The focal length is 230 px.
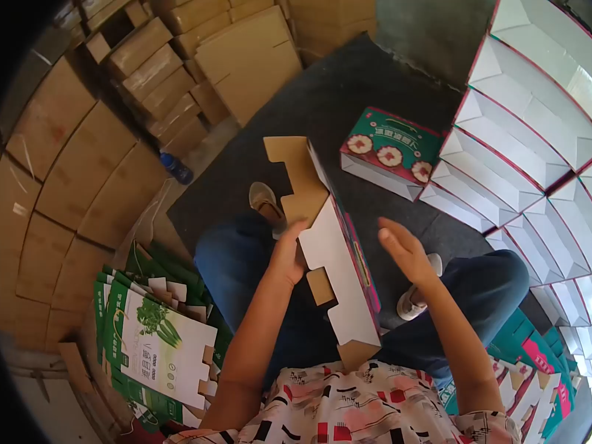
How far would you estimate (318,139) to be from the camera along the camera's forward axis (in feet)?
3.467

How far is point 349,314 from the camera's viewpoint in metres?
0.354

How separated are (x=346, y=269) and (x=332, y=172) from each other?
749mm

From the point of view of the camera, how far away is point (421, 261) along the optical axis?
305 mm

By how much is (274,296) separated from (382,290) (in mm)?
493

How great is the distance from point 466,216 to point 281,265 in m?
0.745

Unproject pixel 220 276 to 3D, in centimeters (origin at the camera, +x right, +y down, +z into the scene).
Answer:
(-13.6, 9.5, 38.4)

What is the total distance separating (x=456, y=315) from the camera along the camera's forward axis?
255 mm

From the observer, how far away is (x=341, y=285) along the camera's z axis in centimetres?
37.2

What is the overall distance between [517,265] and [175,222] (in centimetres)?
112.7

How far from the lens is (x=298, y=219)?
379 millimetres

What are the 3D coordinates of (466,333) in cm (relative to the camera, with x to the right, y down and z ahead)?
(25.1, 16.8, 23.9)

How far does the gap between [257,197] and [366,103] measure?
71.8 cm

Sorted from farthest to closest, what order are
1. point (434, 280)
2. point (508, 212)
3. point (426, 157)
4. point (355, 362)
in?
point (426, 157)
point (508, 212)
point (355, 362)
point (434, 280)

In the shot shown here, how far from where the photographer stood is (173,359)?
0.569m

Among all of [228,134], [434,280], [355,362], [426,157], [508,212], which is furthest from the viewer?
[228,134]

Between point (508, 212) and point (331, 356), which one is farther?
point (508, 212)

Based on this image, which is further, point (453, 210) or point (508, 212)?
point (453, 210)

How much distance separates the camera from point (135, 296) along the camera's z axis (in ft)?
1.915

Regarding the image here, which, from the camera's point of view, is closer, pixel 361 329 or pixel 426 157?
pixel 361 329

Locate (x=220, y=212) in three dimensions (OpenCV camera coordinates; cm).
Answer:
(-30.6, -4.1, 88.7)

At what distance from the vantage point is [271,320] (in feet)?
1.083

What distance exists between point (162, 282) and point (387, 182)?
875mm
